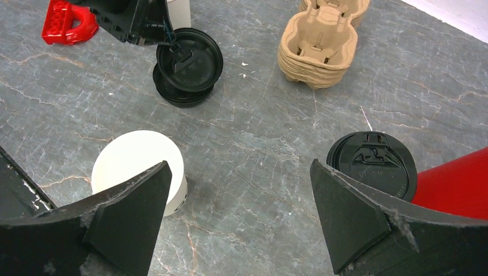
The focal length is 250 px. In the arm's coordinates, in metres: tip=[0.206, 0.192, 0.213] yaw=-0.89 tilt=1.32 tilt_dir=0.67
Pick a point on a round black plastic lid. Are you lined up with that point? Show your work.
Round black plastic lid: pixel (190, 61)
Where the gripper would land if it went straight down: (236, 215)
Offset right in the image ≈ -0.069 m
Offset up in the image ≈ 0.204 m
Image right, in the arm's axes = (cos(yaw), sin(yaw)) = (cos(-0.89), sin(-0.89)) = (0.629, -0.777)
Image up, in the arm's axes = (-sin(yaw), cos(yaw)) = (0.777, 0.629)
Move = offset right * image right + offset up * image up = -0.069 * (0.629, -0.777) + 0.204 * (0.777, 0.629) = (0.115, 0.182) m
Target = tip + move = (0.206, 0.192) + (0.115, 0.182) = (0.321, 0.374) m
Distance to move = sqrt(0.115^2 + 0.182^2) = 0.215 m
Lined up (within 0.02 m)? 0.215 >= 0.02, so no
